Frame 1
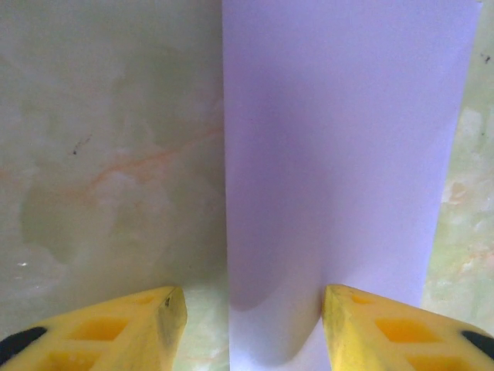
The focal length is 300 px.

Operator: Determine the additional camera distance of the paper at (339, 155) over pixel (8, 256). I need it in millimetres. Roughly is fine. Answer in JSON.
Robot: {"estimate_mm": 24}
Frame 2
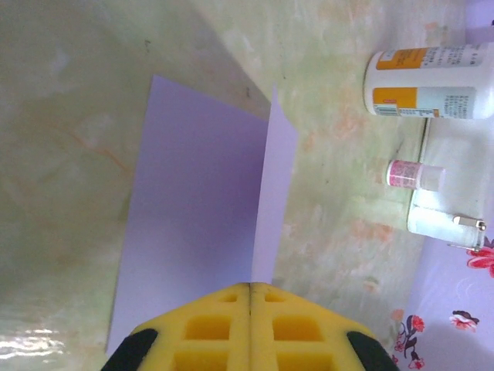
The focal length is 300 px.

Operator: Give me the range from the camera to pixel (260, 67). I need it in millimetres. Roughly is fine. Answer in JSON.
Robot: {"estimate_mm": 144}
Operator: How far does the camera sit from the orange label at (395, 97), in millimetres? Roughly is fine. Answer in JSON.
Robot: {"estimate_mm": 227}
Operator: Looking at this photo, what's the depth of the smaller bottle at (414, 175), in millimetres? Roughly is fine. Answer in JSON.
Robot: {"estimate_mm": 310}
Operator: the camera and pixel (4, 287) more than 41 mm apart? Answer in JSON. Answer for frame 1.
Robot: {"estimate": true}
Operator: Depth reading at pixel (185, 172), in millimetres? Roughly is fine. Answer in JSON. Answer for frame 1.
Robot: {"estimate_mm": 82}
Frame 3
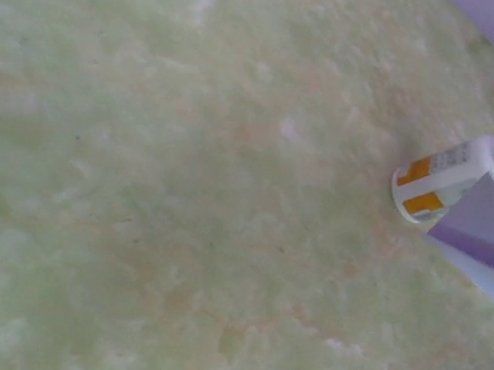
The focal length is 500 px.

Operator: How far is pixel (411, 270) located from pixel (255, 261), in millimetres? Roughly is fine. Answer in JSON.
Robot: {"estimate_mm": 163}
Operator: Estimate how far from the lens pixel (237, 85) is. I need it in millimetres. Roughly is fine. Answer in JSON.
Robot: {"estimate_mm": 335}
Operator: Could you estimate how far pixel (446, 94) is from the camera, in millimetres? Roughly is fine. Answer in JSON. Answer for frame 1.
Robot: {"estimate_mm": 107}
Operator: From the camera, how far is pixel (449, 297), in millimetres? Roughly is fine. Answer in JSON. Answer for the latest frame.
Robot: {"estimate_mm": 416}
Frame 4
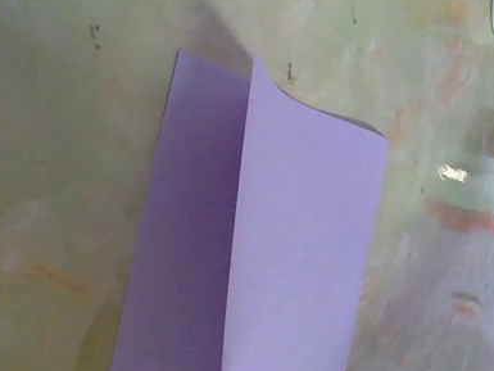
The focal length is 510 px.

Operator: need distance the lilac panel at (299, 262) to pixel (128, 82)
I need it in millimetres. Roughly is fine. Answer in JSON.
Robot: {"estimate_mm": 73}
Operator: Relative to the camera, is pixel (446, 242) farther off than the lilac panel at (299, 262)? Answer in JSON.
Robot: {"estimate": true}
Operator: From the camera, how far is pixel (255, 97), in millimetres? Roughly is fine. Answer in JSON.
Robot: {"estimate_mm": 107}
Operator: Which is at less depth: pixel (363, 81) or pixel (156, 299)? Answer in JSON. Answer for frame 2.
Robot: {"estimate": "pixel (156, 299)"}
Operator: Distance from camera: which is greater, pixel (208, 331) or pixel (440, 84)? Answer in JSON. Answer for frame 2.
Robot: {"estimate": "pixel (440, 84)"}
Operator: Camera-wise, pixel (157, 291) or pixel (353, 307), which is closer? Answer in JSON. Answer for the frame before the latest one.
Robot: {"estimate": "pixel (157, 291)"}
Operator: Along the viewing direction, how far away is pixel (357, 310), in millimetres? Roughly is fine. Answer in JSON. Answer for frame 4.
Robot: {"estimate_mm": 178}
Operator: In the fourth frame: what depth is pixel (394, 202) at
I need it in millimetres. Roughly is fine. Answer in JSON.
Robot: {"estimate_mm": 186}
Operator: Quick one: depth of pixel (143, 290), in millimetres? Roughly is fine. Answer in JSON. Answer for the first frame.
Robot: {"estimate_mm": 87}
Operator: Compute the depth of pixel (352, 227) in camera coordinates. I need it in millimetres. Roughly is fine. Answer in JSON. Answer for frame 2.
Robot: {"estimate_mm": 282}
